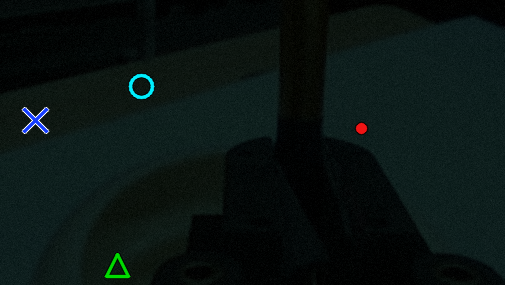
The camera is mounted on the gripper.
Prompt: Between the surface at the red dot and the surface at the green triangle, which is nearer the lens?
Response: The surface at the green triangle, it seems.

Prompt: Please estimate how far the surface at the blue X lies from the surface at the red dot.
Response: The distance is about 211 millimetres.

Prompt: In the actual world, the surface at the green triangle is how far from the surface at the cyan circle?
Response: approx 277 millimetres

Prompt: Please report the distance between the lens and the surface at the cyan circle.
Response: Roughly 411 millimetres from the viewpoint.

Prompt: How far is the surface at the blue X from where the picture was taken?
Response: I'd say 361 millimetres.

